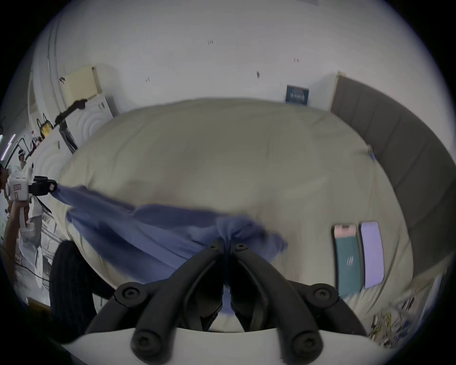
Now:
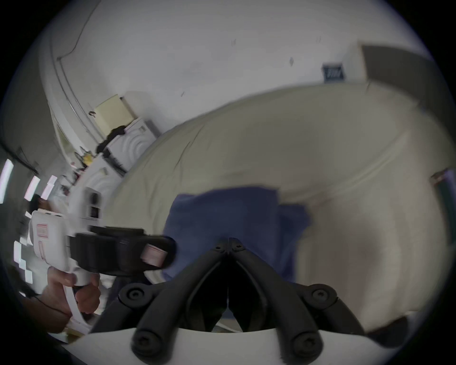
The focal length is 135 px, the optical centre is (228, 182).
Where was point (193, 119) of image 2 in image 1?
[147, 109]
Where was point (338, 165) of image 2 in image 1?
[213, 193]
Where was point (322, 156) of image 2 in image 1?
[206, 182]
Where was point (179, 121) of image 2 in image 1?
[136, 105]
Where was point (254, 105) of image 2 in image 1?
[195, 113]
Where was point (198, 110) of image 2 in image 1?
[156, 100]
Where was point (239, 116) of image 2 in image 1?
[176, 121]
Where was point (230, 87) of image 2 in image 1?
[190, 86]
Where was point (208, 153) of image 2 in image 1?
[136, 154]
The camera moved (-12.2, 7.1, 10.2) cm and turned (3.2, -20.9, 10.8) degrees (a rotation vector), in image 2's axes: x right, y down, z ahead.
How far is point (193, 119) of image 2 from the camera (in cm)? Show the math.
Match in image 1: (147, 109)
Lens distortion: too large to triangulate
Depth by eye ≈ 103.2 cm
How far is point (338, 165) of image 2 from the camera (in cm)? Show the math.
Match in image 1: (213, 193)
Lens distortion: too large to triangulate
Depth by eye ≈ 19.7 cm
